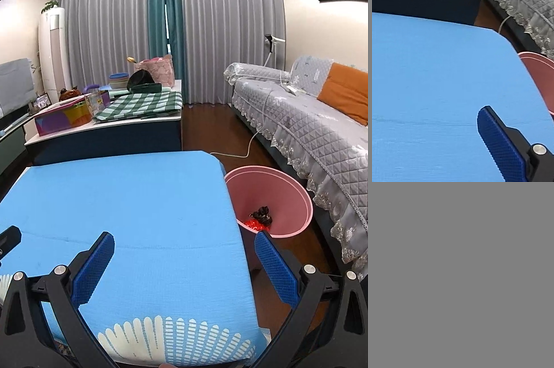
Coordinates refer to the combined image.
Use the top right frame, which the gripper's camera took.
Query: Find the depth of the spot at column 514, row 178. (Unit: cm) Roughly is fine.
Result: Maybe 8cm.
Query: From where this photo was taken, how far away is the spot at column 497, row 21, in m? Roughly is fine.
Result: Somewhere near 1.38m.
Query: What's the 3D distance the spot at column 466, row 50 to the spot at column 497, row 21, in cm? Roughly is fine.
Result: Approximately 106cm.
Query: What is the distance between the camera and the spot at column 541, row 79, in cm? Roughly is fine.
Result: It's about 65cm away.
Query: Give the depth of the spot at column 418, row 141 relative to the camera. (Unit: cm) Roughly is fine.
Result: About 25cm from the camera.
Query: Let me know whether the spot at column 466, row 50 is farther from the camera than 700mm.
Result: No
